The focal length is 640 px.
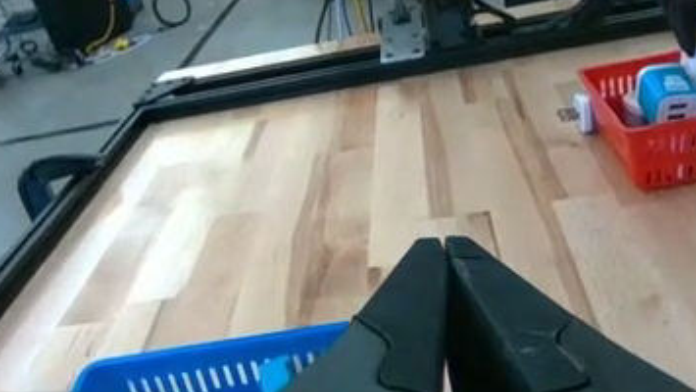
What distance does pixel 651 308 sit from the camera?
1.128 ft

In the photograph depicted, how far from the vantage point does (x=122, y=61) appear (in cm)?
389.0

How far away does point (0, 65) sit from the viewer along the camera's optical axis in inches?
159.01

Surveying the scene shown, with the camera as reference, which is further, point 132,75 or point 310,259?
point 132,75

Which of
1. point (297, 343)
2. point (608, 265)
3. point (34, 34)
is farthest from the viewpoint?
point (34, 34)

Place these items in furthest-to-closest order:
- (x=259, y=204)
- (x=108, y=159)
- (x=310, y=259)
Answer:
(x=108, y=159) → (x=259, y=204) → (x=310, y=259)

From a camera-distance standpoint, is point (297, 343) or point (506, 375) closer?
point (506, 375)

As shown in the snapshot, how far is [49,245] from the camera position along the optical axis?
1.795 feet

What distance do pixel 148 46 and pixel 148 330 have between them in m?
3.938

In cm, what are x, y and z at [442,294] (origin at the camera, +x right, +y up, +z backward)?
(1.2, -1.3, -8.2)

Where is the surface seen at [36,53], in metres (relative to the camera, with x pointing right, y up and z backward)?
(-1.956, 0.899, -4.048)

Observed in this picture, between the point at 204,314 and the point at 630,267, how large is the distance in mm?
272

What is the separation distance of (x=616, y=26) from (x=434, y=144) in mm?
270

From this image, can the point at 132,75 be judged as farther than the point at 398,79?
Yes

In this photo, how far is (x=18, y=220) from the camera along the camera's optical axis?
245.3 centimetres

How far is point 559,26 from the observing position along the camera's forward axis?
0.655 meters

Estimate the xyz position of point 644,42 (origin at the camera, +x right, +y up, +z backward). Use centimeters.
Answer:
(30.7, 15.9, -62.9)

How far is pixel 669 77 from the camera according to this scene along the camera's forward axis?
422 mm

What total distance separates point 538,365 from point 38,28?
15.674 ft

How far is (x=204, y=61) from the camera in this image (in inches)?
138.98

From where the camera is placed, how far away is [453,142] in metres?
0.547

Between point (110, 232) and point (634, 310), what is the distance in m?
0.415

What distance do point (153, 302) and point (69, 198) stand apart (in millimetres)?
190
